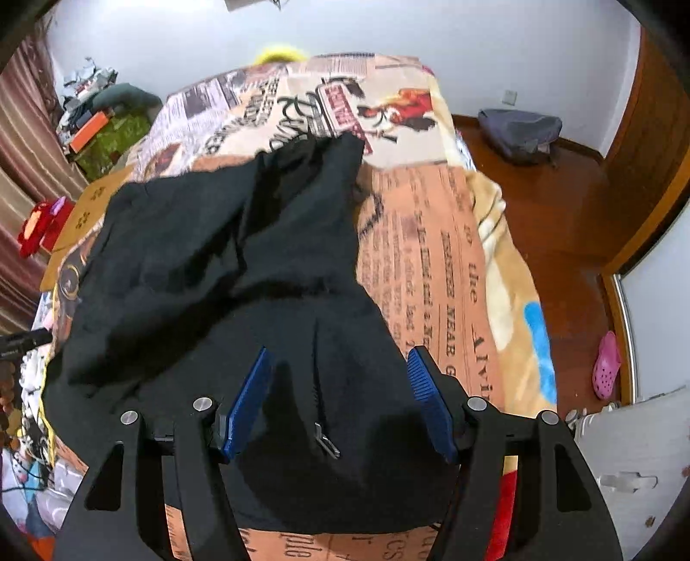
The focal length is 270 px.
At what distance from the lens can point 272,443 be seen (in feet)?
0.37

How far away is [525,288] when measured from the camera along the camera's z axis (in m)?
0.23

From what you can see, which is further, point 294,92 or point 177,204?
point 294,92

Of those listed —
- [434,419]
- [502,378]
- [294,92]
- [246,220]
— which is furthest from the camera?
[294,92]

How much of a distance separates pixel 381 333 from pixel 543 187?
1374 mm

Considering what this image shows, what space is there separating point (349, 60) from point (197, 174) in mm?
518

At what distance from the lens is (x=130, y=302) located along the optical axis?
138 millimetres

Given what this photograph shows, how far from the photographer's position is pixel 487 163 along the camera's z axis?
1.04 metres

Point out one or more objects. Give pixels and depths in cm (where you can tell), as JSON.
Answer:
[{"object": "flat cardboard sheet", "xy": [86, 207]}, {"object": "large black garment", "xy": [242, 268], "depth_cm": 19.4}, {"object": "pink clog", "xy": [606, 367]}, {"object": "grey bag", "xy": [518, 130], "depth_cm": 87.9}, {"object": "white door", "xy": [656, 311]}, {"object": "newspaper-print blanket", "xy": [431, 259], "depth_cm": 20.2}]

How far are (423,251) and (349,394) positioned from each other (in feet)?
0.43

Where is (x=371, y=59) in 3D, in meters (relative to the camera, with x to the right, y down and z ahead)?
(0.087, -0.572, 0.491)

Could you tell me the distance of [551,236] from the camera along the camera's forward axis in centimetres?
83.9

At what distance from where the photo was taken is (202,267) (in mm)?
181

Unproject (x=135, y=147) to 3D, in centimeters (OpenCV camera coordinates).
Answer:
(-93.0, -63.6, 84.2)

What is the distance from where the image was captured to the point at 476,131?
1.16 metres

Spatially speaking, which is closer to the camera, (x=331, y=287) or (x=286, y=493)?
(x=286, y=493)

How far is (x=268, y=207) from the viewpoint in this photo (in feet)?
0.83

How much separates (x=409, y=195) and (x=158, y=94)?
1889 millimetres
